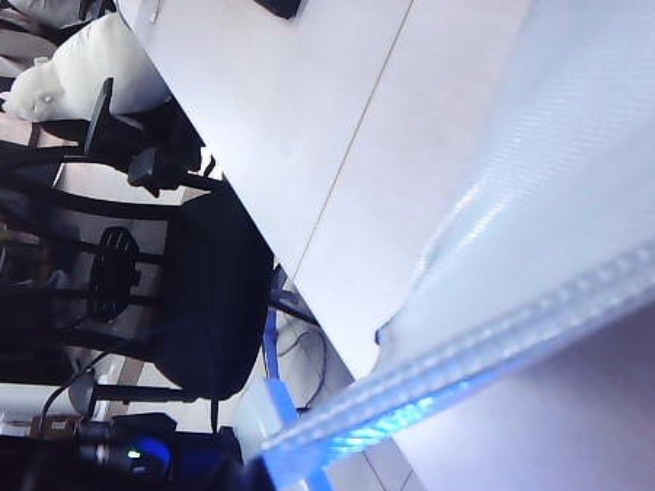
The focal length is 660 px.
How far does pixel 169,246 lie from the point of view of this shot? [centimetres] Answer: 193.2
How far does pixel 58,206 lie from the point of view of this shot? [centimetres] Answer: 189.6
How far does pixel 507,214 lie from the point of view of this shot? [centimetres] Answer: 36.2
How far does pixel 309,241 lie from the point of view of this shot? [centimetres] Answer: 56.3
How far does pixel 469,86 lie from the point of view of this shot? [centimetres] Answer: 42.0
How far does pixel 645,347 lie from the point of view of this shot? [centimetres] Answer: 29.3
